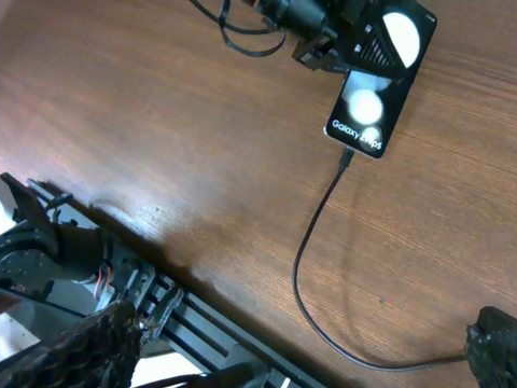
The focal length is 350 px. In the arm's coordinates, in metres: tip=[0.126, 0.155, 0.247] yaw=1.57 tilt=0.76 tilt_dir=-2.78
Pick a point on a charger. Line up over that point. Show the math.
Charger: at (295, 269)
Going straight down, the gripper lands at: (396, 300)
Error right in the picture ≈ -0.103 m
Error up in the picture ≈ 0.029 m
Picture right, in the arm's axes = (cos(yaw), sin(yaw)) = (cos(1.57), sin(1.57)) = (0.001, 1.000)
Picture up, in the arm's axes = (-sin(yaw), cos(yaw)) = (-1.000, 0.001)
Move = error right * picture right + error up * picture up = -0.103 * (0.001, 1.000) + 0.029 * (-1.000, 0.001) = (-0.029, -0.103) m
Target = tip + move = (0.126, 0.155) + (-0.029, -0.103) = (0.097, 0.052) m
Length of the move = sqrt((-0.029)^2 + (-0.103)^2) = 0.107 m
Lined up before the move (within 0.02 m)? 0.107 >= 0.02, so no
